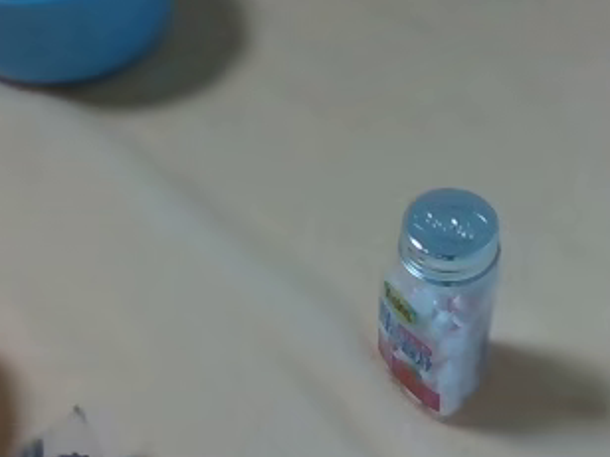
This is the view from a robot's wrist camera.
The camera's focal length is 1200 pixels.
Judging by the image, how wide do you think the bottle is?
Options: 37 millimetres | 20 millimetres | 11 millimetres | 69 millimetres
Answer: 37 millimetres
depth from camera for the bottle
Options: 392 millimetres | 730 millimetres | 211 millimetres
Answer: 392 millimetres
